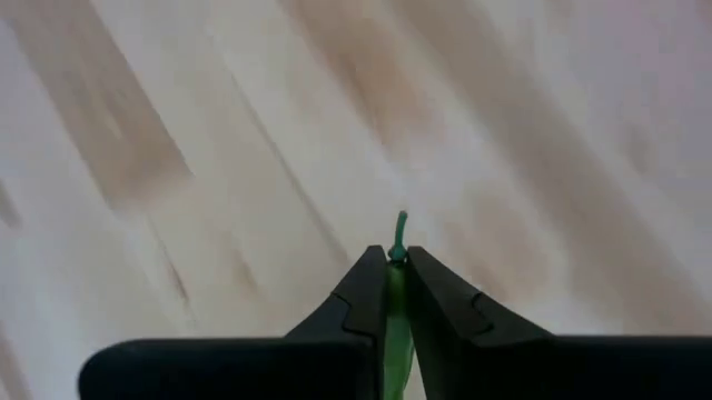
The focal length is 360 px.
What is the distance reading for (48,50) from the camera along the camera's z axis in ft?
0.642

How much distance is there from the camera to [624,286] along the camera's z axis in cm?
16.2

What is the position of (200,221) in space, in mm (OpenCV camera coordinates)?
(-80, 10, 179)

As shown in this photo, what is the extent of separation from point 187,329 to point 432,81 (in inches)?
6.72

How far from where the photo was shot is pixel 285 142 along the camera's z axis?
0.592 ft

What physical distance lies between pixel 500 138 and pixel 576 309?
8.6 cm

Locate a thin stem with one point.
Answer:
(399, 227)

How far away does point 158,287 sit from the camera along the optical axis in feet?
0.582

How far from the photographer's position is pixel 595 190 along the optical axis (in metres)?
0.167

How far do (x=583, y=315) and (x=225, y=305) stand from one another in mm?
167

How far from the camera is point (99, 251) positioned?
181mm

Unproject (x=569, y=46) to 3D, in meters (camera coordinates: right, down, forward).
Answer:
(0.102, -0.077, 0.175)

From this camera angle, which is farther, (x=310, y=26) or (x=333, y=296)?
(x=310, y=26)

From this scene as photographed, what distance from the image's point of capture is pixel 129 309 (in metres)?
0.177

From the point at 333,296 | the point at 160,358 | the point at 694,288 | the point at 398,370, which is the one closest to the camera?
the point at 160,358

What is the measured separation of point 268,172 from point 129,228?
7.7 cm

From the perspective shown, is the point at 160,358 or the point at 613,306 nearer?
the point at 160,358

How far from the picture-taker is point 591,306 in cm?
16.2
